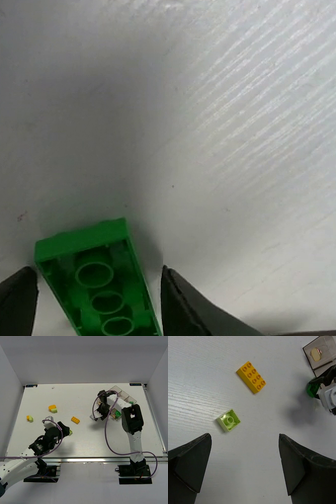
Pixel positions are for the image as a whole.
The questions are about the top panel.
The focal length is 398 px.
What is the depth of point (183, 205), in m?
0.135
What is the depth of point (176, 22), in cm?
9.7
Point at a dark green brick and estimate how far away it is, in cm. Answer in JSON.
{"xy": [98, 293], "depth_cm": 14.2}
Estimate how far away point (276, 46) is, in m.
0.103
